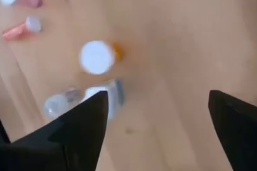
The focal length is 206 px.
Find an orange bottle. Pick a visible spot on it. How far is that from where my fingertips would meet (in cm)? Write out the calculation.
Where the fingertips would meet: at (159, 98), depth ≈ 10.9 cm
Orange bottle: at (99, 55), depth ≈ 27.0 cm
Ahead = object depth − fingertip depth = 27.0 − 10.9 = 16.1 cm
Right of the fingertips ≈ -6.4 cm
Down from the fingertips ≈ -2.9 cm
Total distance = √(ahead² + right² + down²) = √(16.1² + (-6.4)² + (-2.9)²) = 17.6 cm
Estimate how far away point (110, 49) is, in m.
0.270
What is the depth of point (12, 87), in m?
0.380
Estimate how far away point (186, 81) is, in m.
0.321
